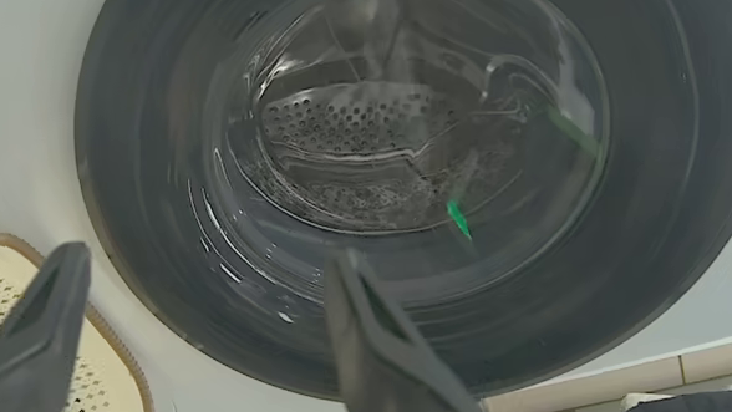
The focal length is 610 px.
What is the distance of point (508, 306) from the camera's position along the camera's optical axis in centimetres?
56.4

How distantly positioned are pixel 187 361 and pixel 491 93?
14.68 inches

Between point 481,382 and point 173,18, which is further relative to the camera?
point 481,382

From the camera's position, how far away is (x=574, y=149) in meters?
0.496

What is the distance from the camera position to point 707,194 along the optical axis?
471mm

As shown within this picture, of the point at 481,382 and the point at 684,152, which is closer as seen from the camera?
the point at 684,152

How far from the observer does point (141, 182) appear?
1.469 ft

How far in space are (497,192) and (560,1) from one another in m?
0.163

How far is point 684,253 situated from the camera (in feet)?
1.600

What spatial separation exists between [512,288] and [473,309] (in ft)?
0.120

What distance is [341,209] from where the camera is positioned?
0.567 m

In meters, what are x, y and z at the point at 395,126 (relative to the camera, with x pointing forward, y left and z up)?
(0.524, -0.023, 0.066)

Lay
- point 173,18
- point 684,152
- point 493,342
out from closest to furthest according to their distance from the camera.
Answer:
point 173,18 < point 684,152 < point 493,342

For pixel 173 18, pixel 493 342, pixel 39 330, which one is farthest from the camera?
pixel 493 342

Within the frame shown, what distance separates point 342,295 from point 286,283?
18.87 inches

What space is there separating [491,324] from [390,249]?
0.102 metres

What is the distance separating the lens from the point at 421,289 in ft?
1.883

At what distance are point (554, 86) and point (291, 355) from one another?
1.007 ft

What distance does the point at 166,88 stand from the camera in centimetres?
42.0

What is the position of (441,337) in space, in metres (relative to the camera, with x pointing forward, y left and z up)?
(0.575, -0.062, -0.115)

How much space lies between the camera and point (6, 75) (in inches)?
15.85

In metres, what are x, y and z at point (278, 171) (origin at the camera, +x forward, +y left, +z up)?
(0.540, 0.076, 0.030)
